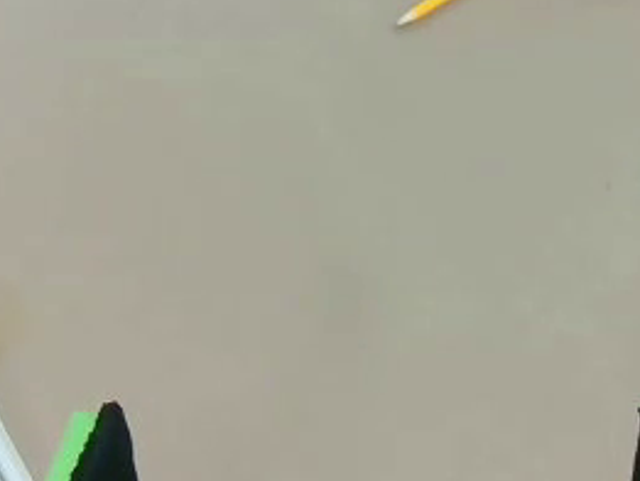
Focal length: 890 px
**How far is the spot at 114,256 to the spot at 138,320, in cm? A rough figure will do.**
Roughly 4 cm

**Depth of the spot at 369,462 from the viewer, in cm? A rough figure will do.**
Roughly 49 cm

**how far is the spot at 369,462 from the spot at 474,219 in real life
(in cm) A rough figure will do.**
Roughly 16 cm

**I'd like to know the distance between the spot at 226,403 and the spot at 155,305. (in cm) A rough figure will do.**
Roughly 7 cm

**In this image, is the spot at 138,320 over 20 cm away from the camera?**
Yes

